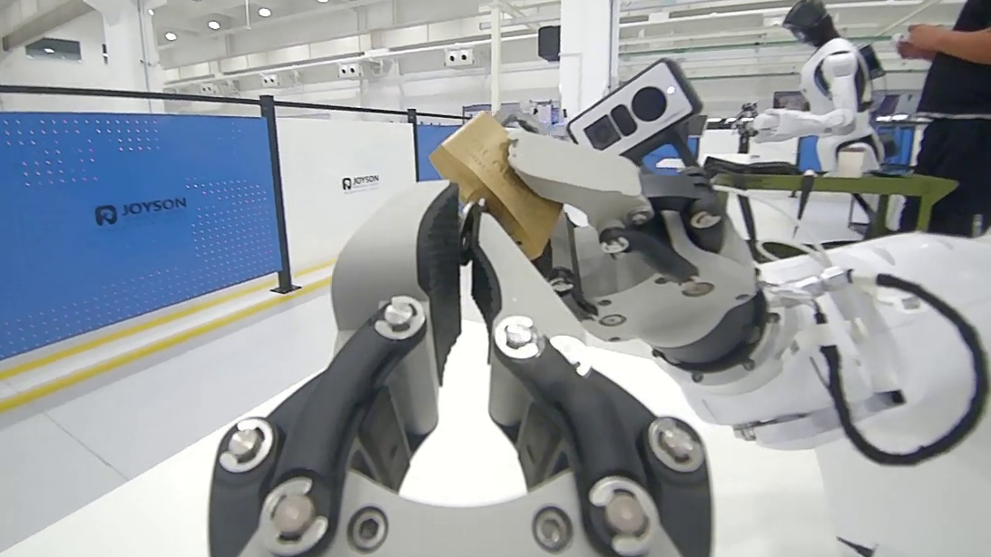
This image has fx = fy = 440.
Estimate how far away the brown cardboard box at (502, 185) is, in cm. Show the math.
True size ~ 5.3 cm
Opposite edges: (456, 132), (549, 239)
Apparent size = sqrt((549 - 456)**2 + (239 - 132)**2) = 142 px
Distance = focal length * true size / apparent size = 440 * 5.3 / 142 = 16.4 cm
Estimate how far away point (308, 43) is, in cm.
690.6
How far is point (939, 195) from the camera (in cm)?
147.8
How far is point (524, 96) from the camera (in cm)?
624.4
